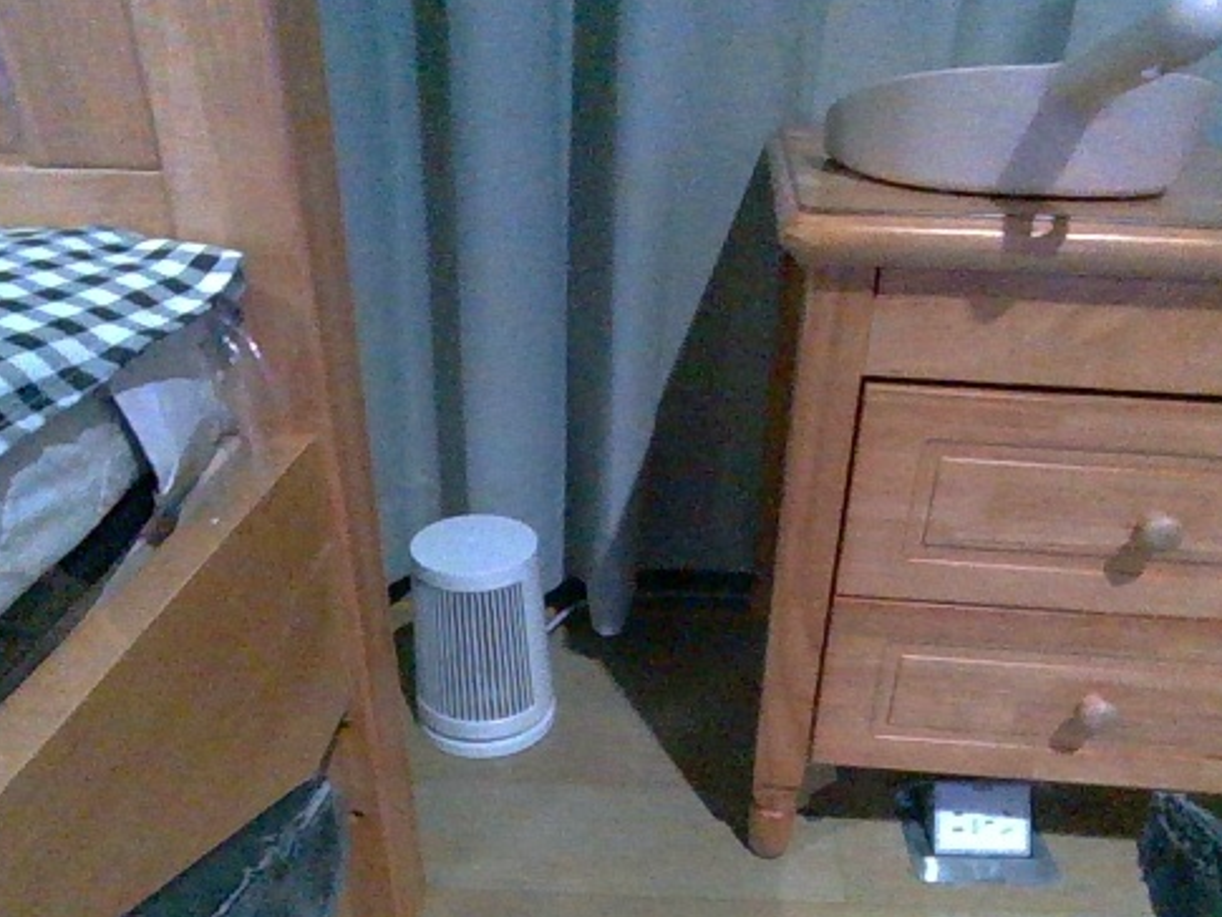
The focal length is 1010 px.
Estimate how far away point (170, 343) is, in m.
0.419
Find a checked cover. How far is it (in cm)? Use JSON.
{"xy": [1, 306], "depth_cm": 36.6}
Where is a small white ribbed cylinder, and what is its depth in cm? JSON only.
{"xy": [482, 633], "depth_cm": 88.9}
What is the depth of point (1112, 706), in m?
0.725
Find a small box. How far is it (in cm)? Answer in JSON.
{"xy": [978, 825], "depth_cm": 83.8}
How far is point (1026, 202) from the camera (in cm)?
58.8
